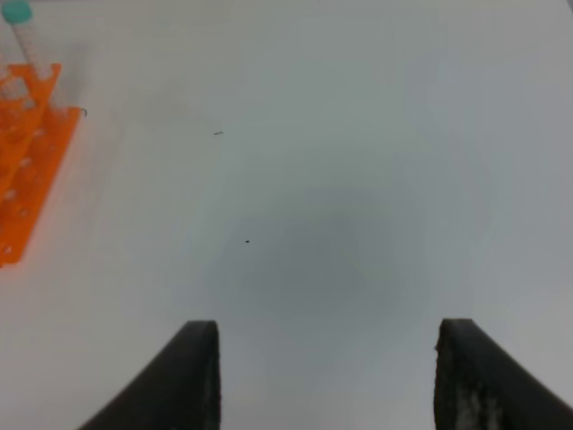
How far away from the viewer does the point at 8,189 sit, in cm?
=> Its depth is about 46.9cm.
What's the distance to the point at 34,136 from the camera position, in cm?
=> It's about 49.9cm away.
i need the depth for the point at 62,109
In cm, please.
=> The depth is 53.6cm.
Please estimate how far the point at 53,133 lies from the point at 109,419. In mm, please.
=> Around 478mm, point to point.
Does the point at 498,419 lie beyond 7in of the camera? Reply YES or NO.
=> NO.
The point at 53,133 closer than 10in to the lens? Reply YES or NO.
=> NO.
